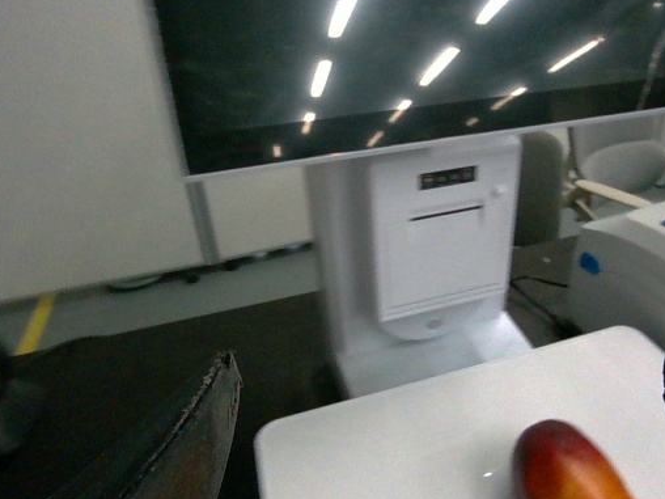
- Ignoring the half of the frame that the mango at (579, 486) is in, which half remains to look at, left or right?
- Left
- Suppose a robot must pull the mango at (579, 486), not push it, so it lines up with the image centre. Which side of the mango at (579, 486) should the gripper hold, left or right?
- Left
